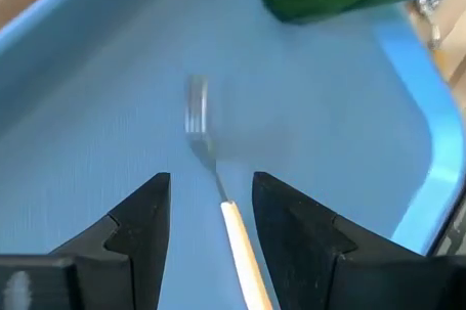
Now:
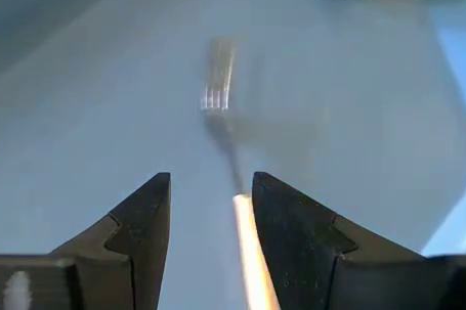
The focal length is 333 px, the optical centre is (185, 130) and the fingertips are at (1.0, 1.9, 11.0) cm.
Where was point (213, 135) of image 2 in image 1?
[196, 154]
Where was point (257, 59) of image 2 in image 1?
[228, 87]
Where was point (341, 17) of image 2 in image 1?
[297, 44]
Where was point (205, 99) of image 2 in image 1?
[188, 123]
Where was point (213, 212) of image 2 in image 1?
[203, 218]
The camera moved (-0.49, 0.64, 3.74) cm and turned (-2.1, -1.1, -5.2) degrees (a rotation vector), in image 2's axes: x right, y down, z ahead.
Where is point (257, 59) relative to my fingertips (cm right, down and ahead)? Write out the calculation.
In image 1: (228, 87)
Lens distortion: small
Corrected for the turn = (228, 87) rotated by (2.1, 1.1, 5.2) degrees = (239, 79)
Disparity in y = 79 - 59 = 20 px
Pixels from centre = 79 - 130 = -51 px
Depth = (focal length · move down - pixels from centre · move ahead) / disparity = (333 · 0.64 - (-51) · 3.74) / 20 = (213.12 - (-190.74)) / 20 = 403.86 / 20 = 20.2 cm
Right of the camera = (x - centre x) · depth / focal length = (257 - 185) · 20.2 / 333 = 4.4 cm
Down from the camera = (y - centre y) · depth / focal length = (59 - 130) · 20.2 / 333 = -4.3 cm
From the fingertips = (right, down, depth) - fingertips = (4.4, -4.3, 20.2) - (1.0, 1.9, 11.0) = (3.4, -6.2, 9.2) cm
Between the fingers? no
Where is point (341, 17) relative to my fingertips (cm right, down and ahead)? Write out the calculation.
In image 1: (297, 44)
Lens distortion: small
Corrected for the turn = (297, 44) rotated by (2.1, 1.1, 5.2) degrees = (313, 41)
Disparity in x = 313 - 341 = -28 px
Pixels from centre = 313 - 185 = 128 px
Depth = (focal length · move right - pixels from centre · move ahead) / disparity = (333 · (-0.49) - 128 · 3.74) / (-28) = (-163.17 - 478.72) / (-28) = -641.89 / (-28) = 22.9 cm
Right of the camera = (x - centre x) · depth / focal length = (341 - 185) · 22.9 / 333 = 10.7 cm
Down from the camera = (y - centre y) · depth / focal length = (17 - 130) · 22.9 / 333 = -7.8 cm
From the fingertips = (right, down, depth) - fingertips = (10.7, -7.8, 22.9) - (1.0, 1.9, 11.0) = (9.7, -9.7, 11.9) cm
Between the fingers? no
